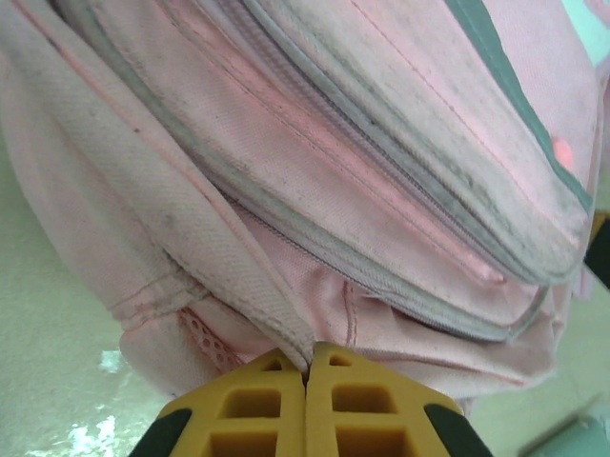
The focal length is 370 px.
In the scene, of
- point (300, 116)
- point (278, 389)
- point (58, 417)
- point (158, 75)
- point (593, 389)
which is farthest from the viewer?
point (593, 389)

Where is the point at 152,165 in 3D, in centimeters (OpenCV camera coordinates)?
(-3.4, -1.4, 8.5)

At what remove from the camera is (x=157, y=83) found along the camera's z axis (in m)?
0.095

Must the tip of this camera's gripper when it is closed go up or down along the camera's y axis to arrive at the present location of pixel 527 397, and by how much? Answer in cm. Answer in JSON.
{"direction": "down", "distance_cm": 10.6}

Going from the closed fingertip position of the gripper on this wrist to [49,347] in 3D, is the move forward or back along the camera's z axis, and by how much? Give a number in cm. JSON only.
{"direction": "forward", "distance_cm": 4.5}

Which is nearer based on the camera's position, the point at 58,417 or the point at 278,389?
the point at 278,389

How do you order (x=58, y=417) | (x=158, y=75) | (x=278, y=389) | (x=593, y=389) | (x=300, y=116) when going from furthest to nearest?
(x=593, y=389) → (x=58, y=417) → (x=300, y=116) → (x=158, y=75) → (x=278, y=389)

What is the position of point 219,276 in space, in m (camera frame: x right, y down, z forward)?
(-0.018, 0.011, 0.083)

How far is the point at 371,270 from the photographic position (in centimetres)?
12.6

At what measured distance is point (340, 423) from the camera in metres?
0.059

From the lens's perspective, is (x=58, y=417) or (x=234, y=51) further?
(x=58, y=417)

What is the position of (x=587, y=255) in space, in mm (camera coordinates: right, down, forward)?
(206, 21, 264)

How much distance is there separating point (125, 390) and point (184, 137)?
0.376 feet

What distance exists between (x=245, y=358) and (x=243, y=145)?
60 mm

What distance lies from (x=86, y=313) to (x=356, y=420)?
0.126m

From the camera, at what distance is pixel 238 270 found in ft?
0.276

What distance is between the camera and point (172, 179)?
0.280 ft

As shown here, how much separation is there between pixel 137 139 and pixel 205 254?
1.22 inches

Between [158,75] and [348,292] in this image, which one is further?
[348,292]

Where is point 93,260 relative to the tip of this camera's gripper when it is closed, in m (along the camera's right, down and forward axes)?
(-0.057, -0.025, 0.006)

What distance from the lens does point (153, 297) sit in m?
0.096

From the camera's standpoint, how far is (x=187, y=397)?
68mm

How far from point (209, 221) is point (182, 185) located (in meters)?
0.011

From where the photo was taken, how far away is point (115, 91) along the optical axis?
0.284 feet

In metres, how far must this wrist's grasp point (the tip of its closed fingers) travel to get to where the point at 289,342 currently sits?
0.014

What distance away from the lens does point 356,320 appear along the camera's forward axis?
12.8cm

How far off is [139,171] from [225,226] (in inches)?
0.90
